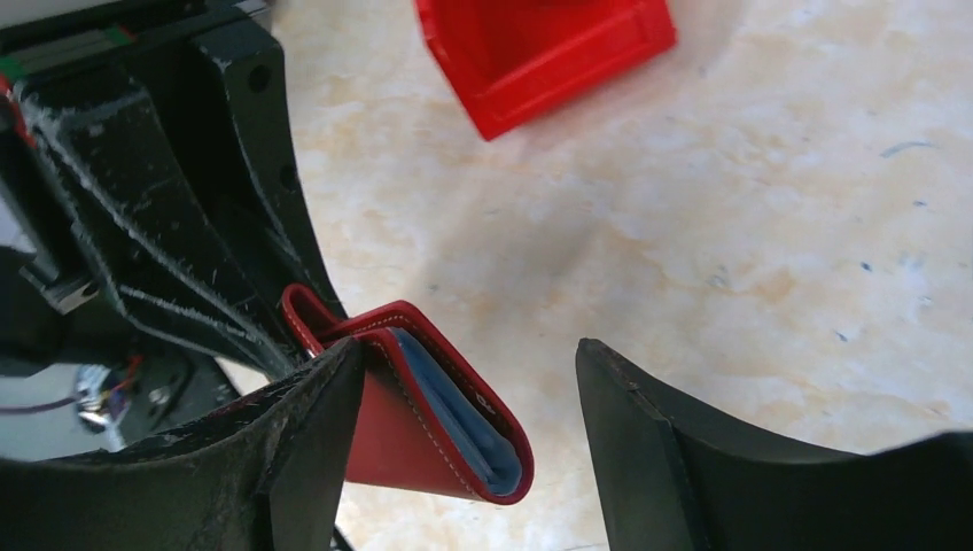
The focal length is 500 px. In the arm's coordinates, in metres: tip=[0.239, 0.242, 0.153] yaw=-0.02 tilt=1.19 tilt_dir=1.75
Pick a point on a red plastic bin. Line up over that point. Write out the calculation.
Red plastic bin: at (592, 45)
Spot straight below the gripper: (590, 379)
Gap right in the picture ≈ 0.025 m
Gap up in the picture ≈ 0.172 m
Picture right, in the arm's axes = (cos(yaw), sin(yaw)) = (cos(-0.02), sin(-0.02)) = (1.000, -0.020)
Picture up, in the arm's axes = (-sin(yaw), cos(yaw)) = (0.020, 1.000)
Move = gap right * picture right + gap up * picture up = 0.025 * (1.000, -0.020) + 0.172 * (0.020, 1.000) = (0.028, 0.171) m
Target = tip + move = (0.239, 0.242) + (0.028, 0.171) = (0.267, 0.413) m
Length of the move = sqrt(0.028^2 + 0.171^2) = 0.173 m
Lined up already (within 0.02 m)? 0.173 >= 0.02, so no
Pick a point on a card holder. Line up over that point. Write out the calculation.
Card holder: at (441, 442)
Spot straight below the gripper: (590, 379)
Gap right in the picture ≈ -0.010 m
Gap up in the picture ≈ -0.027 m
Picture right, in the arm's axes = (cos(yaw), sin(yaw)) = (cos(-0.02), sin(-0.02)) = (1.000, -0.020)
Picture up, in the arm's axes = (-sin(yaw), cos(yaw)) = (0.020, 1.000)
Move = gap right * picture right + gap up * picture up = -0.010 * (1.000, -0.020) + (-0.027) * (0.020, 1.000) = (-0.011, -0.027) m
Target = tip + move = (0.239, 0.242) + (-0.011, -0.027) = (0.228, 0.215) m
Length of the move = sqrt((-0.011)^2 + (-0.027)^2) = 0.029 m
Lined up already (within 0.02 m)? 0.029 >= 0.02, so no
